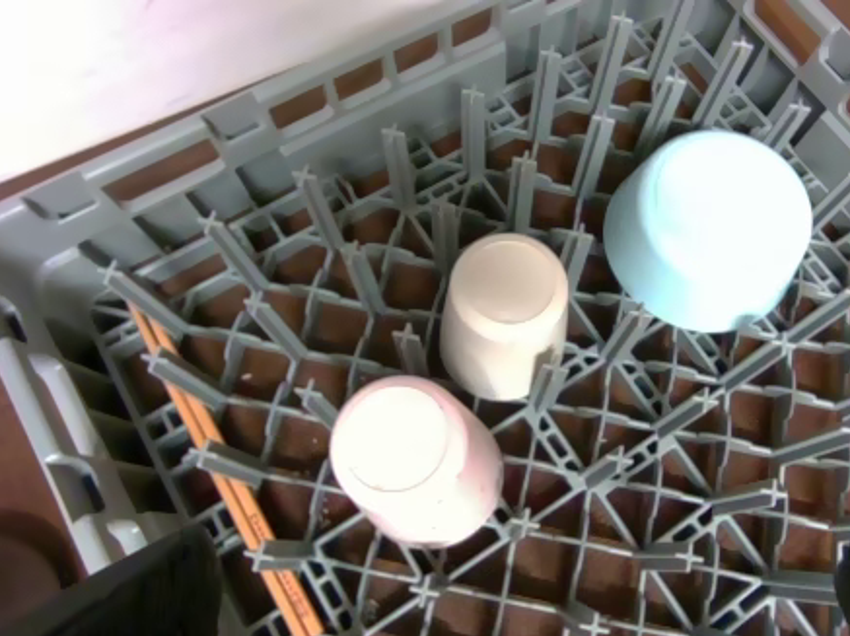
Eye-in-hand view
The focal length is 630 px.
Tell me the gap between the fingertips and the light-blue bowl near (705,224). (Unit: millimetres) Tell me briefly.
Approximately 277 mm.
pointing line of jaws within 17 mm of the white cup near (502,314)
No.
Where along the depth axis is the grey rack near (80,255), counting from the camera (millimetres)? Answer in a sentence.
The depth is 353 mm.
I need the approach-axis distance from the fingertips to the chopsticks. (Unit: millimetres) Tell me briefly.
Estimated 200 mm.
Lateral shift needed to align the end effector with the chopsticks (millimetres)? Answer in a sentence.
It's 150 mm to the left.
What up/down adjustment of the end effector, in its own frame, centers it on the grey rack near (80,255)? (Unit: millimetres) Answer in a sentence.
You'd move 29 mm down.
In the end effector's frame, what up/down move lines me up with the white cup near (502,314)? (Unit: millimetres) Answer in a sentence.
Go 38 mm down.
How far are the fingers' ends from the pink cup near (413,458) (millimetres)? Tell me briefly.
Something like 162 mm.
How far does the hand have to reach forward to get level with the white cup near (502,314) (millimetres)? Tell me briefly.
205 mm in the pointing direction.
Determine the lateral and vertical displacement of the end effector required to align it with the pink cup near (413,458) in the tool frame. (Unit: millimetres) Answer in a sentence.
You'd move 43 mm to the left and 73 mm down.
